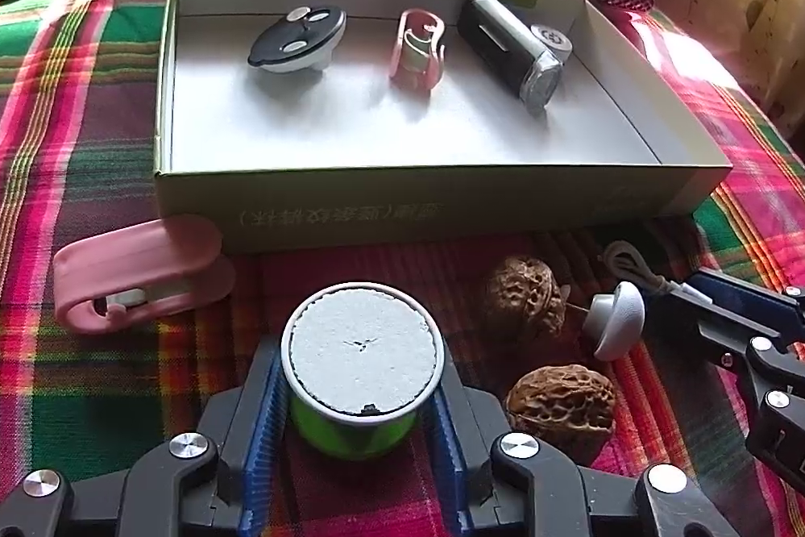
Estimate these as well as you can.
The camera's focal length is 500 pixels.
Is the pink clip's pixel column index in the image lower than the white lid's?
yes
Calling sorted(objects, key=lambda o: o.y) on pixel coordinates with y pointing down, which is last, the black key fob or the pink clip?
the pink clip
If this photo were flipped vertically, which side of the white lid would the pink clip appear on, right or left?
left
For a time-of-flight sensor at the lens, would the black key fob or the pink clip return its echo earlier? Answer the pink clip or the black key fob.
the pink clip
